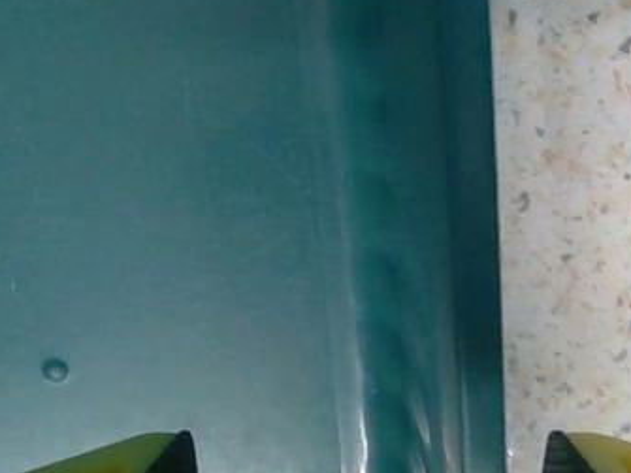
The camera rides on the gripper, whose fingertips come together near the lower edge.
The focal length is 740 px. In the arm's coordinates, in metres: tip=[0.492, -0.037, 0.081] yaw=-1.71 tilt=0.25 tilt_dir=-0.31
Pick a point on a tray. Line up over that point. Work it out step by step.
Tray: at (123, 138)
Where the gripper would land: (354, 298)
Gap right in the picture ≈ -0.045 m
Gap up in the picture ≈ 0.035 m
Picture right, in the arm's axes = (cos(yaw), sin(yaw)) = (cos(-1.71), sin(-1.71)) = (-0.139, -0.990)
Picture up, in the arm's axes = (-sin(yaw), cos(yaw)) = (0.990, -0.139)
Move = gap right * picture right + gap up * picture up = -0.045 * (-0.139, -0.990) + 0.035 * (0.990, -0.139) = (0.041, 0.040) m
New position = tip + move = (0.492, -0.037) + (0.041, 0.040) = (0.533, 0.003) m
Distance to move = sqrt(0.041^2 + 0.040^2) = 0.057 m
Lined up already (within 0.02 m)? 0.057 >= 0.02, so no
